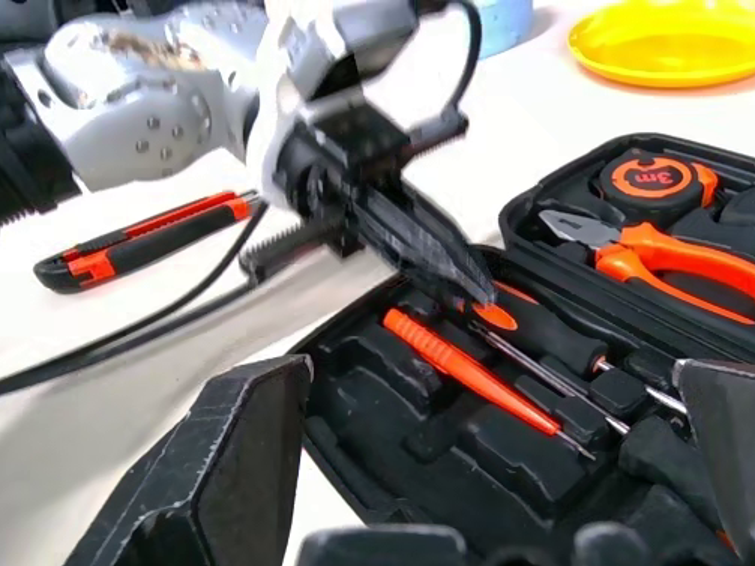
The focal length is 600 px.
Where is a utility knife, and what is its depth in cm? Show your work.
Position in the image: (143, 242)
Edges: (43, 282), (252, 202)
Size in the image = √((252 − 43)² + (282 − 202)²) = 224 px
True size ≈ 13.6 cm
Depth = focal length × true size / size in the image = 600 × 13.6 / 224 = 36.4 cm
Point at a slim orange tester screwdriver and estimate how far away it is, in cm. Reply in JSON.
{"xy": [467, 371], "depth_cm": 25.2}
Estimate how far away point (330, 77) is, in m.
0.226
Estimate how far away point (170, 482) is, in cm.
6.0
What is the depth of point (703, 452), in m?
0.095
